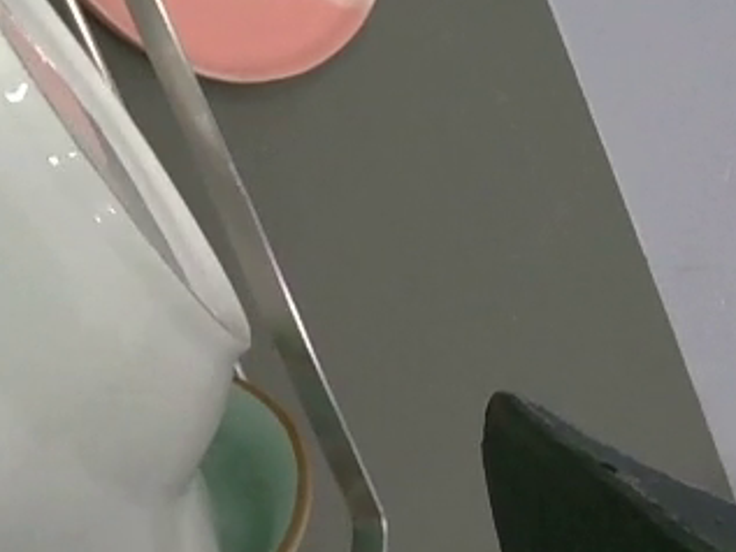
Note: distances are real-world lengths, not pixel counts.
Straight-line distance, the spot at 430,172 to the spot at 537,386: 14.7 centimetres.
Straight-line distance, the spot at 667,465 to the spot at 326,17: 40.5 centimetres.
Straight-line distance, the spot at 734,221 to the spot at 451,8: 23.1 centimetres.
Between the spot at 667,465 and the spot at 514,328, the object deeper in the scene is the spot at 667,465.
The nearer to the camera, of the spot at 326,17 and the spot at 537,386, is the spot at 326,17.
